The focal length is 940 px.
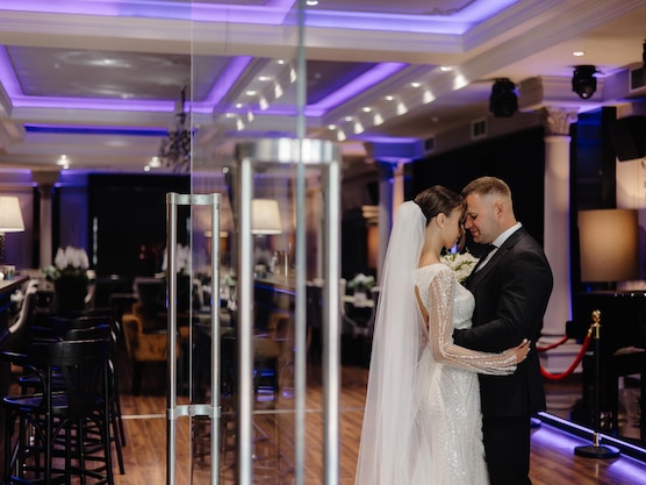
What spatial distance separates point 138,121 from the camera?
14.2 metres

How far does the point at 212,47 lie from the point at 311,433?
94 cm

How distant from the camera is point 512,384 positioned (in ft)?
12.9

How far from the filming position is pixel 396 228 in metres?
4.10

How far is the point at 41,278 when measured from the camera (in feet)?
57.6

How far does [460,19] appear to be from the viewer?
780 centimetres

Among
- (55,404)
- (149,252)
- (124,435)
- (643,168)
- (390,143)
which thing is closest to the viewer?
(55,404)

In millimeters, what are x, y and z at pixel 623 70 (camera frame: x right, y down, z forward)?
(2859, -1637, 8904)

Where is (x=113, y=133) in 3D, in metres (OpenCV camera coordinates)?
(-3.80, -1.98, 17.07)

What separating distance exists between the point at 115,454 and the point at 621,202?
5.97m

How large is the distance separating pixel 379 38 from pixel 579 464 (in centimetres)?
363

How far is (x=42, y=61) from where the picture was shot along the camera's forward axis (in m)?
10.3

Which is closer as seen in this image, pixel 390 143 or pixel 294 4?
pixel 294 4

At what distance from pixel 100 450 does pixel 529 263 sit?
4.16 meters

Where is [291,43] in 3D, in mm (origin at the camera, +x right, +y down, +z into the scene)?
(-57, -353, 1672)

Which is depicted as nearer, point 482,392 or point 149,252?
point 482,392

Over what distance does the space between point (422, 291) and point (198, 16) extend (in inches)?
81.6

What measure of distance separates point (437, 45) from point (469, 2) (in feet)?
1.96

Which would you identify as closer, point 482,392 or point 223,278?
point 223,278

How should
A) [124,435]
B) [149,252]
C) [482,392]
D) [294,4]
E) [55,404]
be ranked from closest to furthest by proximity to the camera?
1. [294,4]
2. [482,392]
3. [55,404]
4. [124,435]
5. [149,252]

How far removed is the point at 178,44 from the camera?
7.45m

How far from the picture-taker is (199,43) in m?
2.28

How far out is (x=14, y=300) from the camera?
12350mm
